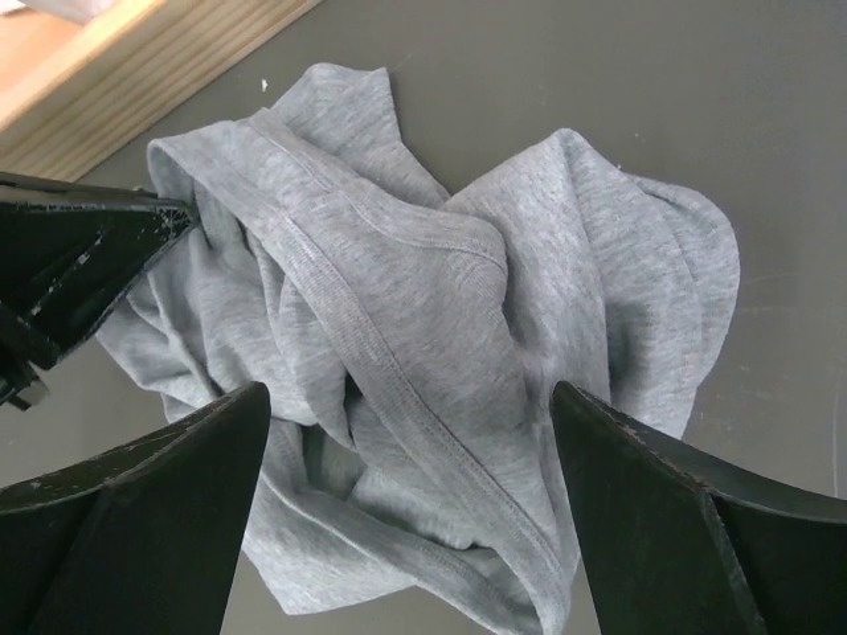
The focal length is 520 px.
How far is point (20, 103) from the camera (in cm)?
24.0
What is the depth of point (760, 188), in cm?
19.9
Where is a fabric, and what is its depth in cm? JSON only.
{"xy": [410, 318], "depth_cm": 15.6}
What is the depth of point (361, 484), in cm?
18.4
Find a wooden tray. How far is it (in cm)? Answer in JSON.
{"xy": [86, 86], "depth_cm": 24.3}
